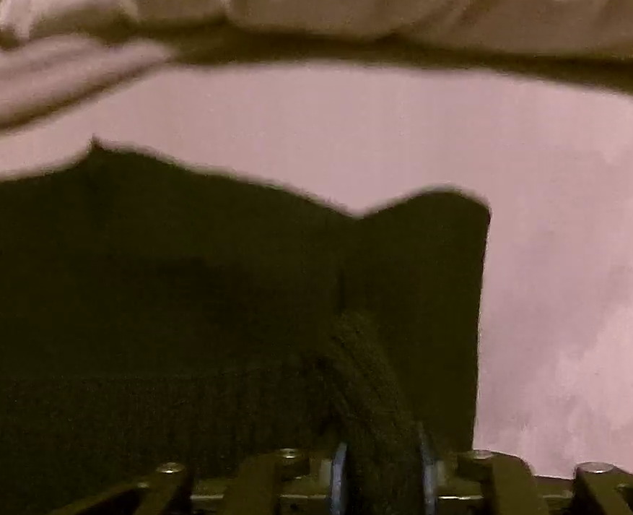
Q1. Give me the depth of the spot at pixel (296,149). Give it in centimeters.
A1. 34.2

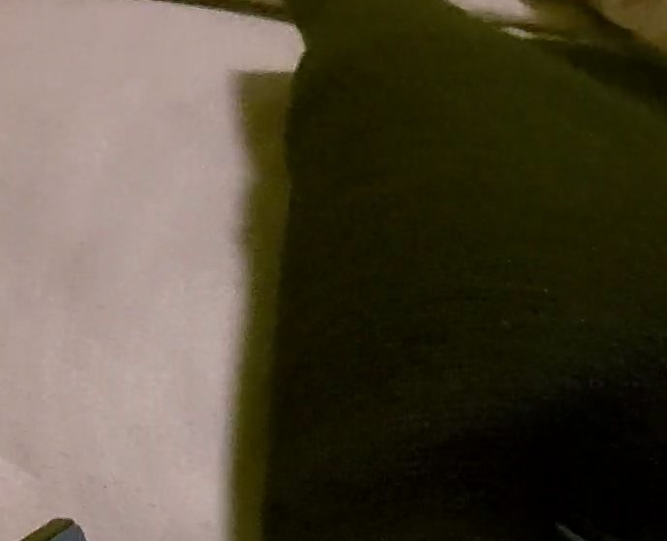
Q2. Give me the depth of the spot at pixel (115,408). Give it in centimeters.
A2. 16.0

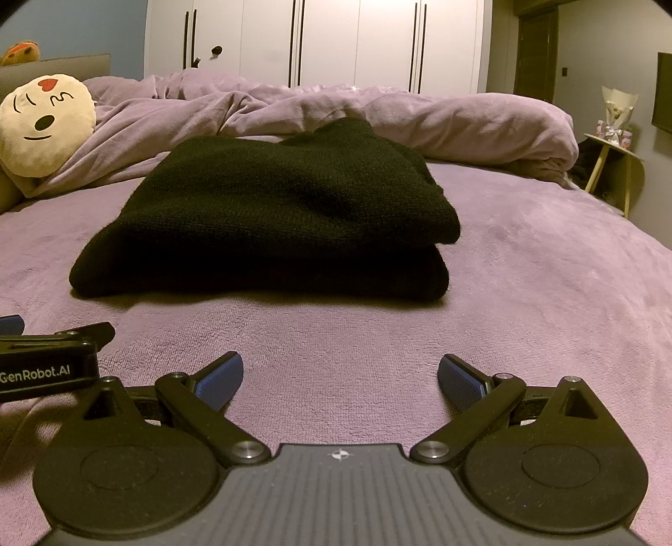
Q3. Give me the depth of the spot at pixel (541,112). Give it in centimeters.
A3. 48.4

